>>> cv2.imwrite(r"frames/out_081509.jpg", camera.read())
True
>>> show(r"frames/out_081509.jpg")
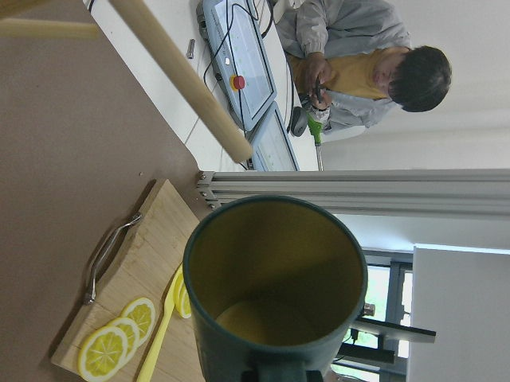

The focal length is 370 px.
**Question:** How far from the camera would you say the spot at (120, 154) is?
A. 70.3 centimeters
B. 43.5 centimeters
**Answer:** B. 43.5 centimeters

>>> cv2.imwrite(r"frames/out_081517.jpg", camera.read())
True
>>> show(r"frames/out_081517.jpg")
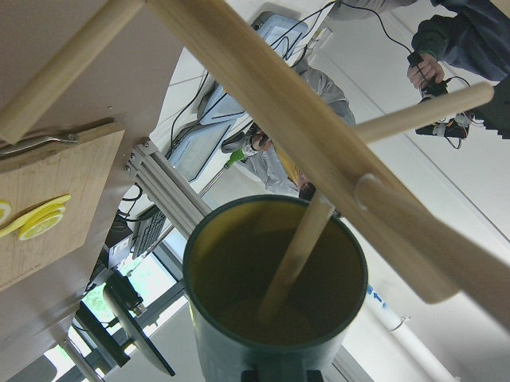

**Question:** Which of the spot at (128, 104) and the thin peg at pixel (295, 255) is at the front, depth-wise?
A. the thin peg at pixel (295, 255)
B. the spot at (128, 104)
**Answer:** A. the thin peg at pixel (295, 255)

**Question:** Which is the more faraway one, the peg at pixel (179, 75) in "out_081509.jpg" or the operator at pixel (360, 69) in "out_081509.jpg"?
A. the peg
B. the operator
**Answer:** B. the operator

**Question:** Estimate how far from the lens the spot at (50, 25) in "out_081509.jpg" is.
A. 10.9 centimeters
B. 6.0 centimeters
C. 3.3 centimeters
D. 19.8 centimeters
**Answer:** D. 19.8 centimeters

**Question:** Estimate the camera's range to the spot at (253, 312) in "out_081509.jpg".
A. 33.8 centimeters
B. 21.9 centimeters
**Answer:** B. 21.9 centimeters

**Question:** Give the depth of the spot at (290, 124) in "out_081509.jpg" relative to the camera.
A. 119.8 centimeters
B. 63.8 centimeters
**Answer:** A. 119.8 centimeters

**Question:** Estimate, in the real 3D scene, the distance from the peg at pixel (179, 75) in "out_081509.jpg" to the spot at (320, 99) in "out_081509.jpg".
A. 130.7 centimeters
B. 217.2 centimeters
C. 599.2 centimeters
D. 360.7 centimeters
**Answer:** A. 130.7 centimeters

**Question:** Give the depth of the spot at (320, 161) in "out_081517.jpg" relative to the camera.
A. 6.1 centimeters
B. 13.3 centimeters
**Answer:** B. 13.3 centimeters

